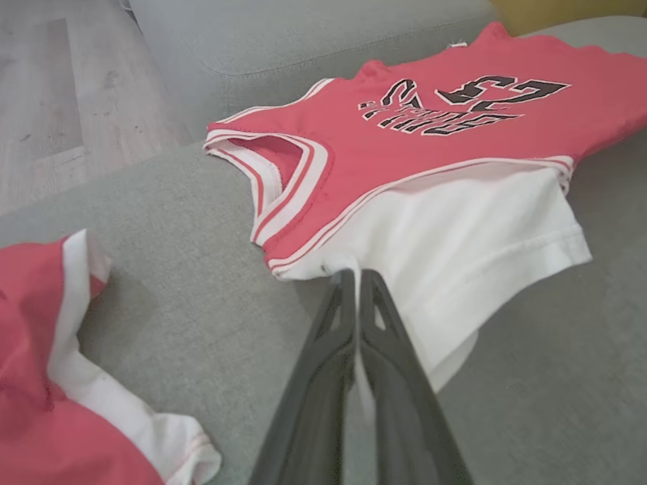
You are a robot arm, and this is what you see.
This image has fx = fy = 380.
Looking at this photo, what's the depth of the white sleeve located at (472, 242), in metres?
0.132 m
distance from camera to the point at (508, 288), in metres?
0.125 m
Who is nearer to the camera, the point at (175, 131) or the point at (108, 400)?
the point at (108, 400)
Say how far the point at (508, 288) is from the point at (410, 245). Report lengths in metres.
0.037 m
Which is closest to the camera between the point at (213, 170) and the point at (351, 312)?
the point at (351, 312)
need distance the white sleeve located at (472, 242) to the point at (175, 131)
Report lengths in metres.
1.070 m
